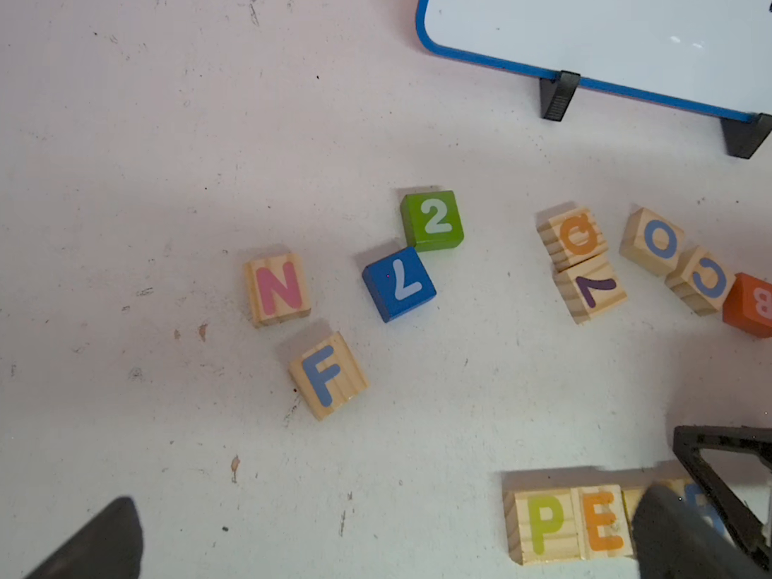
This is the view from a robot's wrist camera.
### Let me know the depth of the block located at 430,212.
Approximately 269 mm

### Would the gripper have to move left or right to meet the block located at 430,212?
Right

